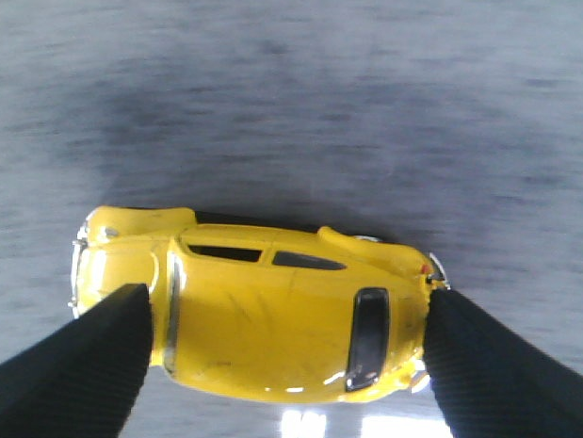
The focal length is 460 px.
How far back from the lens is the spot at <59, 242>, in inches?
6.0in or so.

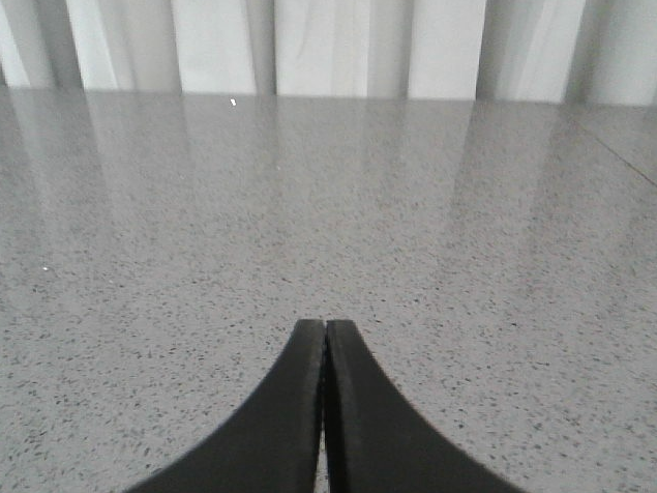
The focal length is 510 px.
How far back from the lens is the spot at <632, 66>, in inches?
27.4in or so.

